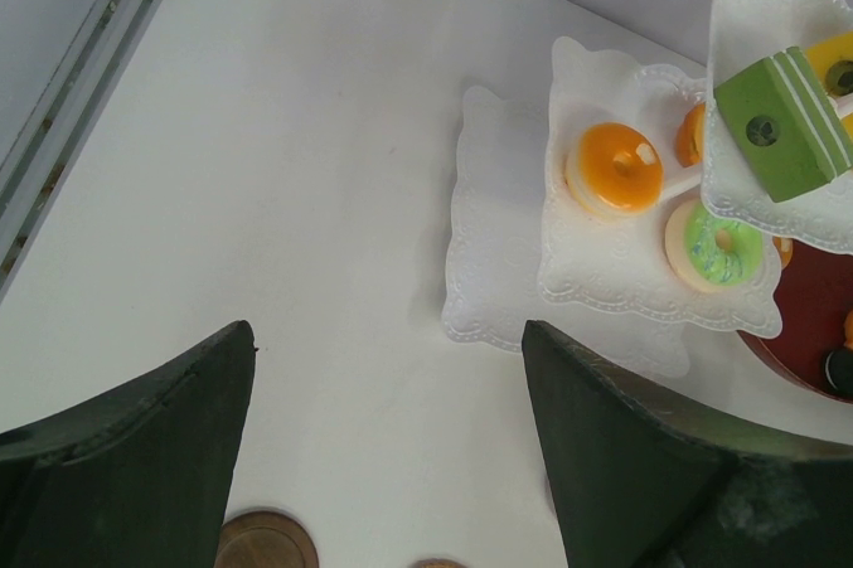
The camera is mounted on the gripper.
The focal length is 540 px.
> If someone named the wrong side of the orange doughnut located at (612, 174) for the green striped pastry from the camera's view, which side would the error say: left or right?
left
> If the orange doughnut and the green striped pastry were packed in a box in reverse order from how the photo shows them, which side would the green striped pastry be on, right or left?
left
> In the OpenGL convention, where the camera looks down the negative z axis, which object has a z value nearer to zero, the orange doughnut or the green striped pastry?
the green striped pastry
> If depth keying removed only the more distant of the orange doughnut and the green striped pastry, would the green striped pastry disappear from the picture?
no
